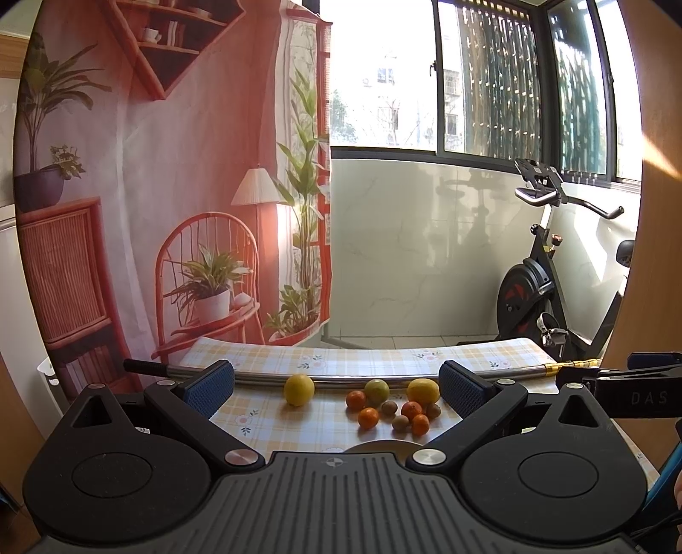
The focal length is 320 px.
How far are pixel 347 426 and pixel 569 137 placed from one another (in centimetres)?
198.4

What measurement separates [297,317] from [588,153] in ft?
5.730

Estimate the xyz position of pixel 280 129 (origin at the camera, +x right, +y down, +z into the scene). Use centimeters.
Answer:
(-19.6, -57.4, 103.9)

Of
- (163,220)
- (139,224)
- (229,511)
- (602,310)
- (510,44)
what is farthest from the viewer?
(510,44)

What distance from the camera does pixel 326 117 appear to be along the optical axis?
4.176 ft

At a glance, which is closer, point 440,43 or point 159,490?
point 159,490

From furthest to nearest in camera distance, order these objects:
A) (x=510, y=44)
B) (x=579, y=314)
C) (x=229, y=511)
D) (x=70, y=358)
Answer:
(x=510, y=44), (x=579, y=314), (x=70, y=358), (x=229, y=511)

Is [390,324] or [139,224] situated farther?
[390,324]

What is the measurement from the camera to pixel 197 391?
0.100 metres

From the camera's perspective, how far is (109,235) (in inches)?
23.45

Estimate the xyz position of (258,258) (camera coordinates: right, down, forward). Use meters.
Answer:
(-0.264, -0.104, 1.090)

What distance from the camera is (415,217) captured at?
1604 millimetres

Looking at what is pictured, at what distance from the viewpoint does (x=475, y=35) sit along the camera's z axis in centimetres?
135.8

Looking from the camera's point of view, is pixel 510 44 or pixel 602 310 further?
pixel 510 44

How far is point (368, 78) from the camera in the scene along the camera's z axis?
1441mm

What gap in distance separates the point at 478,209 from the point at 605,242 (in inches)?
28.99

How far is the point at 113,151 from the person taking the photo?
1.816 feet

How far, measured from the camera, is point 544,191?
108.6 centimetres

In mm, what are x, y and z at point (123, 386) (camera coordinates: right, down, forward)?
(-550, 254, 669)

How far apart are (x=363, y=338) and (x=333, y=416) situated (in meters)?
1.246

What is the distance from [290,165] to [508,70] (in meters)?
1.579

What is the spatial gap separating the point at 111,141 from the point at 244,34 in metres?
0.576

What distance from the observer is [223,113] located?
2.657 feet
